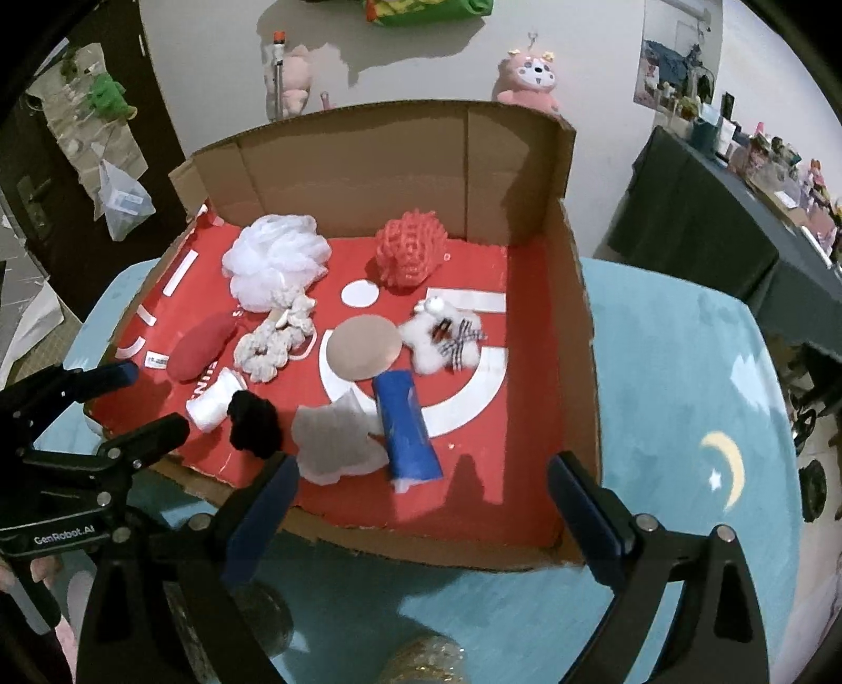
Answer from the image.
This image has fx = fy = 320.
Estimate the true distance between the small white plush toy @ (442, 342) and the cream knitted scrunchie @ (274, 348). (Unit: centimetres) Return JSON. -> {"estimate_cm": 11.7}
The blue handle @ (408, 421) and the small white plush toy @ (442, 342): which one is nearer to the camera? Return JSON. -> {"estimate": "blue handle"}
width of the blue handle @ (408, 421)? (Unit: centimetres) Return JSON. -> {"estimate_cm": 2.4}
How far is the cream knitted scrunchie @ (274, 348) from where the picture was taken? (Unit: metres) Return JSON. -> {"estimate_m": 0.208}
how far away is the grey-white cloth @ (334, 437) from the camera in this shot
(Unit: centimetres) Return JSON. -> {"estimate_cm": 18.7}
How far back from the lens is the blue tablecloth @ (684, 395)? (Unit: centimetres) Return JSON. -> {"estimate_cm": 19.7}
